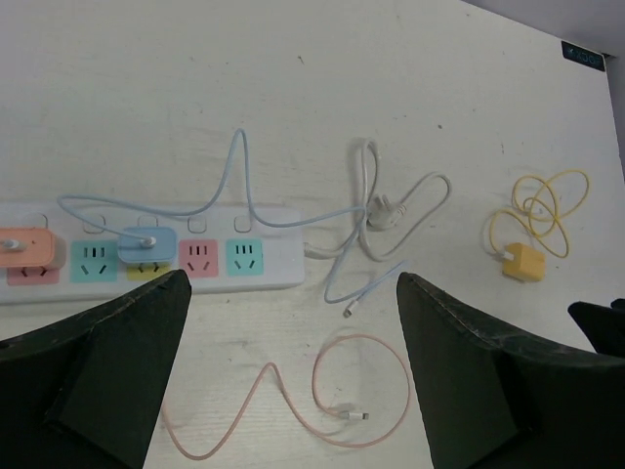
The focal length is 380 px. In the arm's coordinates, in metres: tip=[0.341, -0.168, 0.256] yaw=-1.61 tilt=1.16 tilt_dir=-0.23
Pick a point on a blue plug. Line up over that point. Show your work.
Blue plug: pixel (142, 249)
Where the gripper would land: (201, 310)
Offset right in the picture ≈ -0.057 m
Offset up in the picture ≈ 0.040 m
Picture right, in the arm's axes = (cos(yaw), sin(yaw)) = (cos(-1.61), sin(-1.61)) = (-0.039, -0.999)
Picture up, in the arm's axes = (-sin(yaw), cos(yaw)) = (0.999, -0.039)
Move = offset right * picture right + offset up * picture up = -0.057 * (-0.039, -0.999) + 0.040 * (0.999, -0.039) = (0.042, 0.055) m
Goal = tip + move = (0.341, -0.168) + (0.042, 0.055) = (0.383, -0.113) m
Distance to move = sqrt(0.042^2 + 0.055^2) = 0.069 m
Lined up before the move (within 0.02 m)? 0.069 >= 0.02, so no
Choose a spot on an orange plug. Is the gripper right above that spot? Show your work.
Orange plug: pixel (24, 245)
Where the gripper would land: (201, 310)
Offset right in the picture ≈ -0.131 m
Offset up in the picture ≈ 0.037 m
Picture right, in the arm's axes = (cos(yaw), sin(yaw)) = (cos(-1.61), sin(-1.61)) = (-0.039, -0.999)
Picture up, in the arm's axes = (-sin(yaw), cos(yaw)) = (0.999, -0.039)
Move = offset right * picture right + offset up * picture up = -0.131 * (-0.039, -0.999) + 0.037 * (0.999, -0.039) = (0.042, 0.129) m
Goal = tip + move = (0.341, -0.168) + (0.042, 0.129) = (0.383, -0.039) m
Distance to move = sqrt(0.042^2 + 0.129^2) = 0.136 m
Lined up (within 0.02 m)? 0.136 >= 0.02, so no
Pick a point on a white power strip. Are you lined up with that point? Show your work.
White power strip: pixel (269, 256)
Where the gripper would land: (201, 310)
Offset right in the picture ≈ 0.055 m
Offset up in the picture ≈ 0.049 m
Picture right, in the arm's axes = (cos(yaw), sin(yaw)) = (cos(-1.61), sin(-1.61)) = (-0.039, -0.999)
Picture up, in the arm's axes = (-sin(yaw), cos(yaw)) = (0.999, -0.039)
Move = offset right * picture right + offset up * picture up = 0.055 * (-0.039, -0.999) + 0.049 * (0.999, -0.039) = (0.047, -0.057) m
Goal = tip + move = (0.341, -0.168) + (0.047, -0.057) = (0.388, -0.225) m
Distance to move = sqrt(0.047^2 + (-0.057)^2) = 0.074 m
Lined up (within 0.02 m)? 0.074 >= 0.02, so no
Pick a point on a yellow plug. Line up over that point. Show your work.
Yellow plug: pixel (522, 262)
Where the gripper would land: (201, 310)
Offset right in the picture ≈ 0.393 m
Offset up in the picture ≈ 0.065 m
Picture right, in the arm's axes = (cos(yaw), sin(yaw)) = (cos(-1.61), sin(-1.61)) = (-0.039, -0.999)
Picture up, in the arm's axes = (-sin(yaw), cos(yaw)) = (0.999, -0.039)
Move = offset right * picture right + offset up * picture up = 0.393 * (-0.039, -0.999) + 0.065 * (0.999, -0.039) = (0.050, -0.395) m
Goal = tip + move = (0.341, -0.168) + (0.050, -0.395) = (0.391, -0.563) m
Distance to move = sqrt(0.050^2 + (-0.395)^2) = 0.398 m
Lined up before the move (within 0.02 m)? 0.398 >= 0.02, so no
